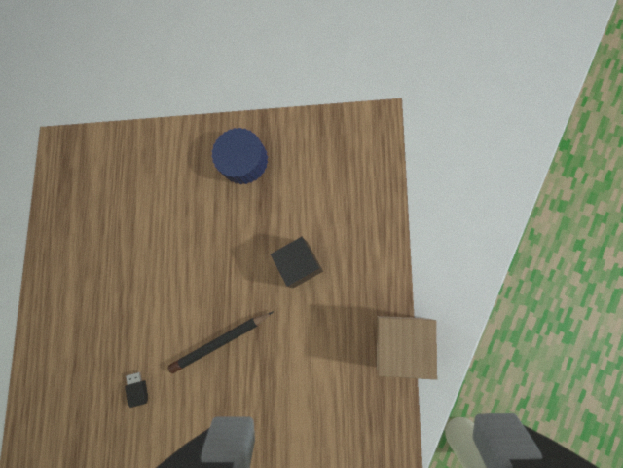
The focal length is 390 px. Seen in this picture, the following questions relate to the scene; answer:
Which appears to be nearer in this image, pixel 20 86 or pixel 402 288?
pixel 402 288

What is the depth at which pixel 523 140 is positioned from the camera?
388 mm

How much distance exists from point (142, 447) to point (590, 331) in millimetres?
1201

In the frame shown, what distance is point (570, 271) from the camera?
1146 mm

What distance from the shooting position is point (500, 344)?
3.733ft

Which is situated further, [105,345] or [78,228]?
[78,228]

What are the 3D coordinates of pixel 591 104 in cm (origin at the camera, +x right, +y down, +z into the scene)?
(86.9, -40.0, 122.2)

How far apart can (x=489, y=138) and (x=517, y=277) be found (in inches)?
35.85

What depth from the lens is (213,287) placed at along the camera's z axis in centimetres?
40.5

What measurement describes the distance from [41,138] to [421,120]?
0.436 metres

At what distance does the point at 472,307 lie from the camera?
0.368 metres

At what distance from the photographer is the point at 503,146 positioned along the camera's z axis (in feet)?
1.279

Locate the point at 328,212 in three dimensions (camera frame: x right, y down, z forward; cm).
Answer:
(1.7, -2.2, 40.2)

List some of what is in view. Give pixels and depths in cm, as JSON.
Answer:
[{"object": "cap", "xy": [239, 156], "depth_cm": 39.8}, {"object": "plug", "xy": [135, 390], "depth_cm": 38.9}, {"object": "pencil", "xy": [217, 343], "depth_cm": 38.4}, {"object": "cube", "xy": [407, 347], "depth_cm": 32.4}]

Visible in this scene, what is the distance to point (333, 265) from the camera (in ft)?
1.285

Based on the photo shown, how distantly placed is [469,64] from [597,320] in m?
1.044

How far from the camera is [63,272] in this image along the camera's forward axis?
0.431 m

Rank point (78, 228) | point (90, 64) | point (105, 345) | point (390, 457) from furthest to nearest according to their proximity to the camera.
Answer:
point (90, 64) → point (78, 228) → point (105, 345) → point (390, 457)
